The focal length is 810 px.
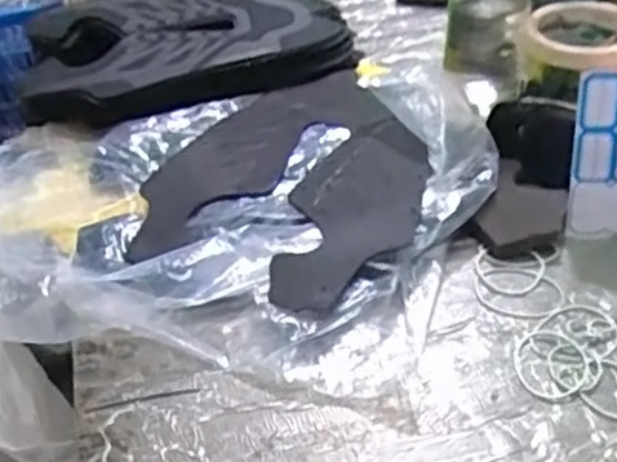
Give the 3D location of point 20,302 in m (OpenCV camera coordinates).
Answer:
(-0.201, 0.050, 0.551)

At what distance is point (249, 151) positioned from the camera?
67.2cm

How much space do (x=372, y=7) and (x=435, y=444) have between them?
59.9 centimetres

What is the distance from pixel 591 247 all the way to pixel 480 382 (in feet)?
0.555

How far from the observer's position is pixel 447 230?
1.976 ft

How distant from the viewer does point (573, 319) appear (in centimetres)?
55.0

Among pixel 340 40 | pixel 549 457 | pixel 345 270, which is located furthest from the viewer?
pixel 340 40

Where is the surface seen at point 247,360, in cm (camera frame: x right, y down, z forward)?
(-4.0, 8.5, 52.8)

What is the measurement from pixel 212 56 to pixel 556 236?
34.0cm

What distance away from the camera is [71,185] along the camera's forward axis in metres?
0.673

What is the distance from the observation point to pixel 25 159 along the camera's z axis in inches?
28.04

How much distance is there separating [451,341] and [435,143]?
165 mm

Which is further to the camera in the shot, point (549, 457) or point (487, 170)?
point (487, 170)

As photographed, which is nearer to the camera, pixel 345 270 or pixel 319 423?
pixel 319 423

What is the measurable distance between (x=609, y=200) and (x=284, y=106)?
27.9 cm

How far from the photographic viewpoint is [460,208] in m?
0.605

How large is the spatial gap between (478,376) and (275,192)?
210 mm

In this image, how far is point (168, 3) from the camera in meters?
0.820

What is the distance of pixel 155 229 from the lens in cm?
60.8

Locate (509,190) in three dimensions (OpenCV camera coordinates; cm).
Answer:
(15.2, -3.0, 63.8)

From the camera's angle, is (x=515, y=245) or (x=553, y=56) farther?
(x=553, y=56)

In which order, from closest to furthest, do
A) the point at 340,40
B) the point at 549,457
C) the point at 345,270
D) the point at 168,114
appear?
the point at 549,457 → the point at 345,270 → the point at 168,114 → the point at 340,40

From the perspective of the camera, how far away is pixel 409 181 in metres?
0.615
